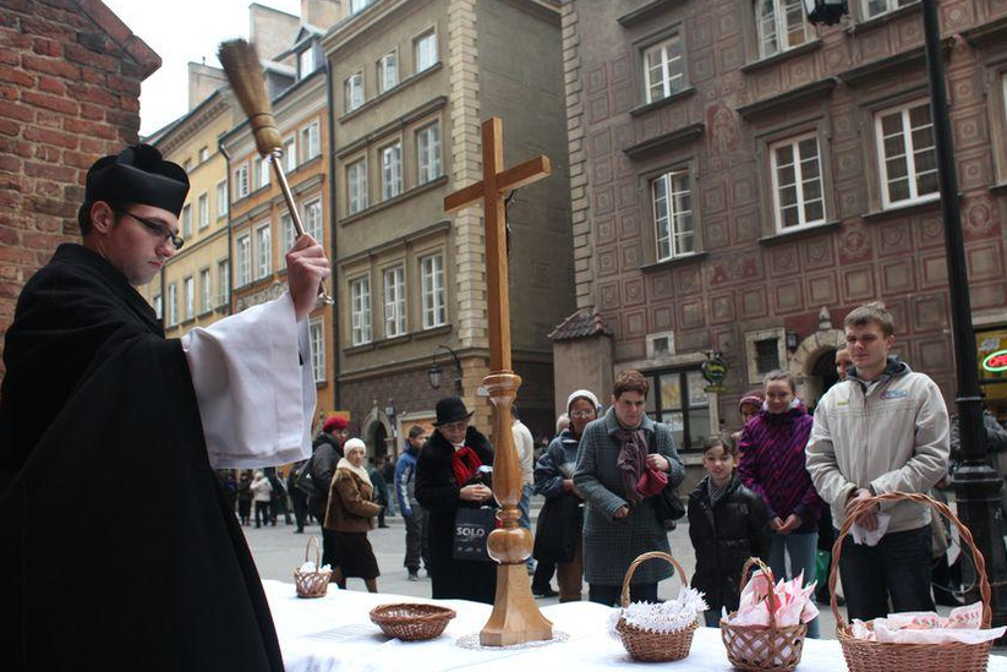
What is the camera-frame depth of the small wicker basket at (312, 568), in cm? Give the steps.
Edges: (311, 537), (319, 597)
Real span across the line of sight ≈ 28.9 cm
Apparent span = √((319 − 311)² + (597 − 537)²) = 61 px
Focal length ≈ 910 px
Distance = focal length × real span / apparent span = 910 × 28.9 / 61 = 431.1 cm
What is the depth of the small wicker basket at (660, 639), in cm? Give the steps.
Edges: (657, 551), (657, 663)
Real span across the line of sight ≈ 32.2 cm
Apparent span = 663 − 551 = 112 px
Distance = focal length × real span / apparent span = 910 × 32.2 / 112 = 261.6 cm
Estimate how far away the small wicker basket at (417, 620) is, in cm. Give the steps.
Edges: (369, 616), (456, 616)
Real span across the line of sight ≈ 30.2 cm
Apparent span = 456 − 369 = 87 px
Distance = focal length × real span / apparent span = 910 × 30.2 / 87 = 315.9 cm
